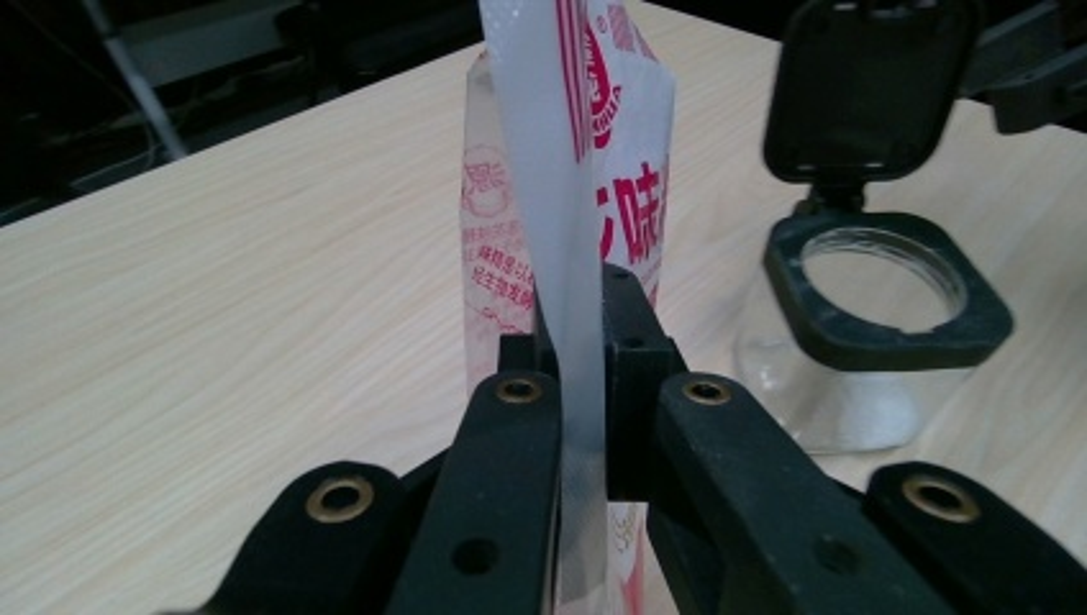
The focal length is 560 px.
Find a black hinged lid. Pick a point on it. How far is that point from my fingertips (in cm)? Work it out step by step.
Where the fingertips would meet: pixel (594, 339), depth ~ 11.2 cm
Black hinged lid: pixel (872, 52), depth ~ 20.8 cm
Ahead = object depth - fingertip depth = 20.8 - 11.2 = 9.6 cm
Right of the fingertips ~ 11.5 cm
Down from the fingertips ~ -10.3 cm
Total distance = sqrt(ahead**2 + right**2 + down**2) = sqrt(9.6**2 + 11.5**2 + (-10.3)**2) = 18.2 cm
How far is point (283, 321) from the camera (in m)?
0.32
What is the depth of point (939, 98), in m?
0.22
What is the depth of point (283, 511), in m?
0.06
